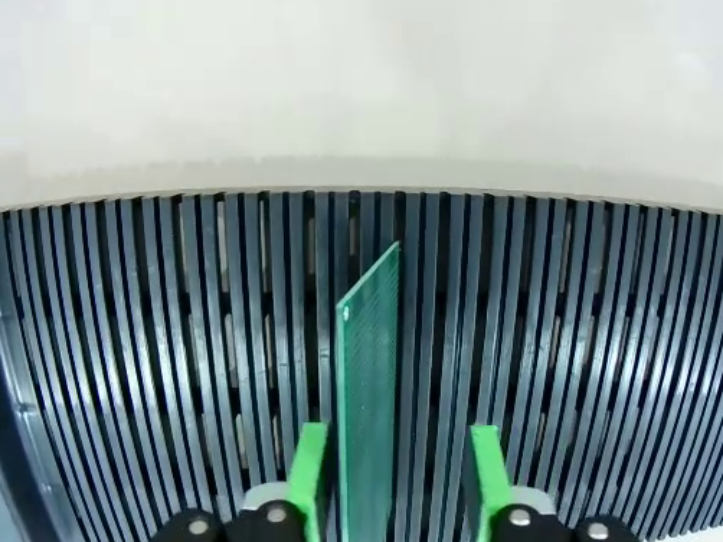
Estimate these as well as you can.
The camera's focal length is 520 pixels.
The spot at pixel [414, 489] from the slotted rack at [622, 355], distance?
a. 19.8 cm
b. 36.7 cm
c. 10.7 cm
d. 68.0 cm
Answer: c.
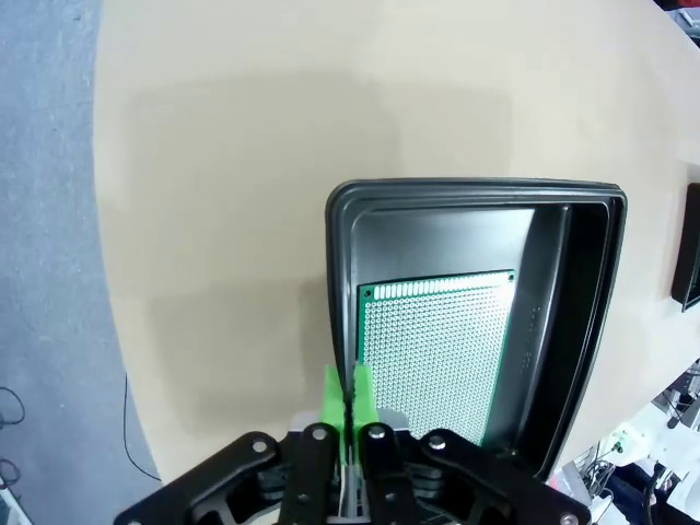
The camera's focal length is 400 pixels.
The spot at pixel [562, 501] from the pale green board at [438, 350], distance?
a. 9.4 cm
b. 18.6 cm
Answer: a.
